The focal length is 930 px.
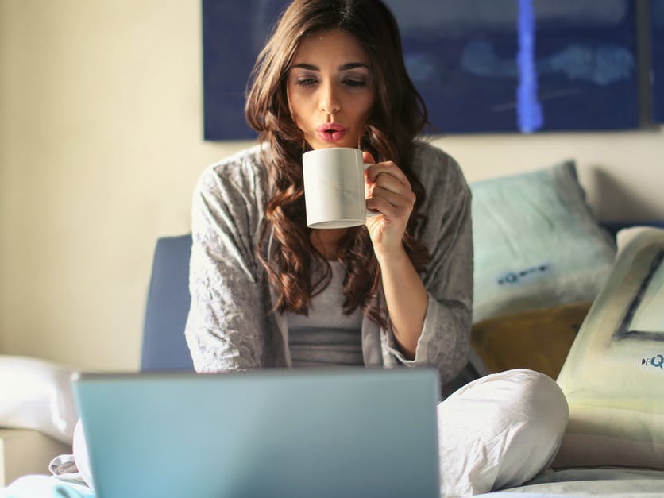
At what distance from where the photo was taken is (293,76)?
66.7 inches

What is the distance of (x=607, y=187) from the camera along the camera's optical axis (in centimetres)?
236

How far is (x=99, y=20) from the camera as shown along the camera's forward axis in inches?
103

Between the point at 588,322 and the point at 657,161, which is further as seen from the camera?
the point at 657,161

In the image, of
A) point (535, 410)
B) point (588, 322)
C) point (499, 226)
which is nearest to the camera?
point (535, 410)

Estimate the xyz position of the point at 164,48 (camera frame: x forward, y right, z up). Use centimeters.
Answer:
(258, -46, 55)

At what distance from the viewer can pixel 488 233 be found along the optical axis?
215 centimetres

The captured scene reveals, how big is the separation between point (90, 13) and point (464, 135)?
1.09 metres

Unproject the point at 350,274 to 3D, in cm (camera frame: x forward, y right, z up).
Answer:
(176, 4, -5)

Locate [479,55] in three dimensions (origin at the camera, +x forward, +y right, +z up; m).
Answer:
(2.39, 0.38, 0.50)

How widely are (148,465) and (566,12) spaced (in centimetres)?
186

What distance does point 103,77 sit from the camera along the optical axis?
2.61m

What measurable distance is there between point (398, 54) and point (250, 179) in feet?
1.21

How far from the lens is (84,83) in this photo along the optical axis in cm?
262

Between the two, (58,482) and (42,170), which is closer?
(58,482)

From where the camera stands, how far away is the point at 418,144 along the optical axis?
187 cm

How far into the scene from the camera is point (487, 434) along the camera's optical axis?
1.24 m

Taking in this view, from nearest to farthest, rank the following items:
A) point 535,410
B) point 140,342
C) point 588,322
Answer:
point 535,410
point 588,322
point 140,342

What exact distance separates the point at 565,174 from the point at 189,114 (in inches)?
40.4

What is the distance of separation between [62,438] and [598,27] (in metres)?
1.60

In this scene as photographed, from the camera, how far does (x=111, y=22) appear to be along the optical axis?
2.60 m

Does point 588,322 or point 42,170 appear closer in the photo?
point 588,322

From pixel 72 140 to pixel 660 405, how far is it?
5.91 feet
